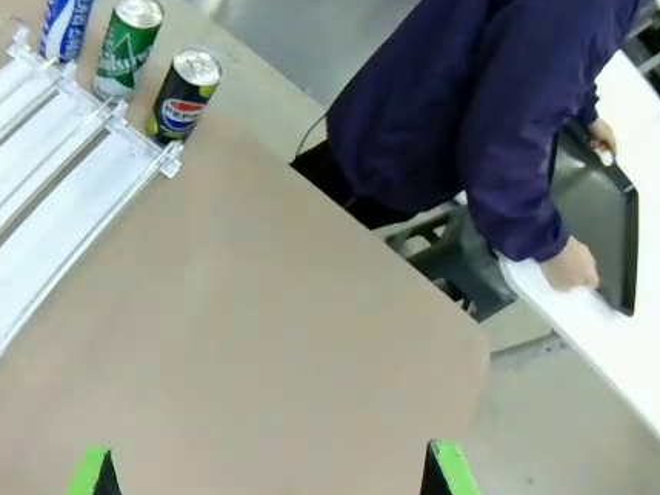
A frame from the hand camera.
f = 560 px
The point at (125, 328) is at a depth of 0.503 m.
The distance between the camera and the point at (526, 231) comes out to 0.734 m.
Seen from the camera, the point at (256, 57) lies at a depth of 1.929 m.
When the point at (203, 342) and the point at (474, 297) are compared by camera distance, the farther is the point at (474, 297).
